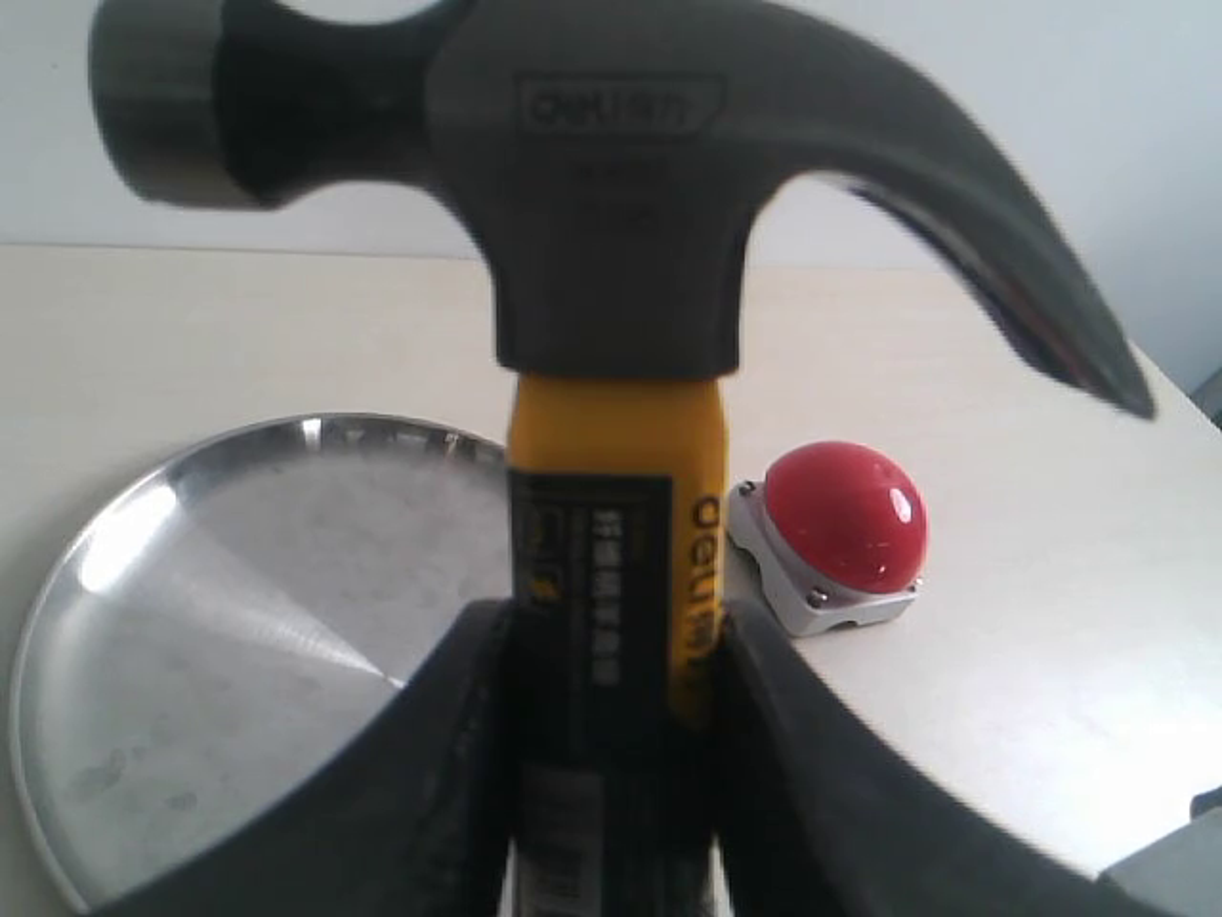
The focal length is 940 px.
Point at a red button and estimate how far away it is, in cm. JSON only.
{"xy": [842, 505], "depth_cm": 47.5}
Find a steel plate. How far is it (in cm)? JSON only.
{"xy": [235, 616], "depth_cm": 38.1}
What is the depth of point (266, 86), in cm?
8.2
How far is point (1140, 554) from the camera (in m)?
0.649
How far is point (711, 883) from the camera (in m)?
0.104
